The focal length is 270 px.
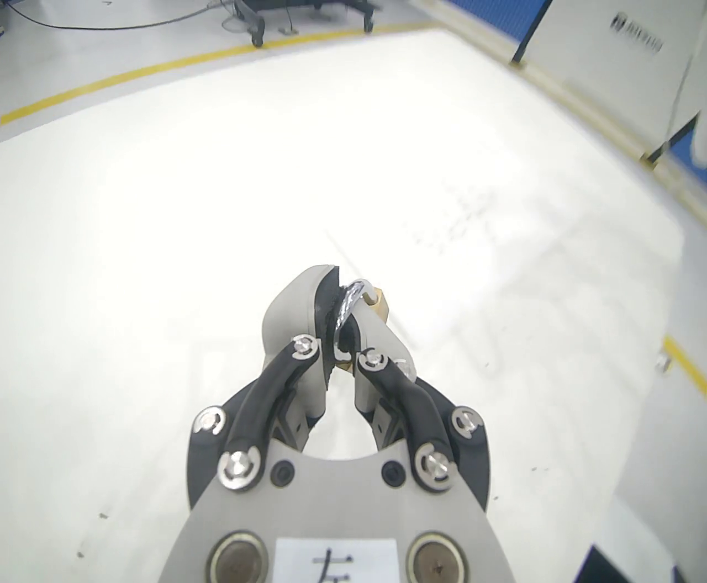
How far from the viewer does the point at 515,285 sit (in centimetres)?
25.8

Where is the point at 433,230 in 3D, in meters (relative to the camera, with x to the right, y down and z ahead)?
(0.089, -0.061, 0.260)

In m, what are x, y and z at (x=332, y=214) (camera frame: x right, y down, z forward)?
(-0.010, -0.073, 0.246)

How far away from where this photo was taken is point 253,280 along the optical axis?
20.6cm

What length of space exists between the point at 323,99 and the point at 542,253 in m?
0.311

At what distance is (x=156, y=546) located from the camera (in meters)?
0.134

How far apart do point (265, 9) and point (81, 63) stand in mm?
1122

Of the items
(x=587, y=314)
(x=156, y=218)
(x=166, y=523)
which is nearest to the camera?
(x=166, y=523)

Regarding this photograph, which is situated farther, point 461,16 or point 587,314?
point 461,16

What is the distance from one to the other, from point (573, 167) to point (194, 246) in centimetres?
51.5

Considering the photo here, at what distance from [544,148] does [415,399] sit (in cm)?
47.8

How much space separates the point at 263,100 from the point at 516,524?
45.6cm

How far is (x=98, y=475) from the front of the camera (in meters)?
0.140

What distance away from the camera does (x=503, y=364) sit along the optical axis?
22.4cm

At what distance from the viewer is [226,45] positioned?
1.514m

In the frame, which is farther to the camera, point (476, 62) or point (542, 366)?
point (476, 62)

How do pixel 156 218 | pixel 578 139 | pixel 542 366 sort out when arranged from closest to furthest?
pixel 156 218 → pixel 542 366 → pixel 578 139

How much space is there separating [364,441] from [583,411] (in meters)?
0.206

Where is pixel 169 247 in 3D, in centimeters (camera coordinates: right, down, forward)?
(-13.6, -3.6, 20.2)

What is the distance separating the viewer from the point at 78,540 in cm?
12.5

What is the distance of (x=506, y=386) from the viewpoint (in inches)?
8.53

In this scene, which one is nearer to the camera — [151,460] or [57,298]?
[151,460]

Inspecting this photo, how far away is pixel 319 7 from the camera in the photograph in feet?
6.286
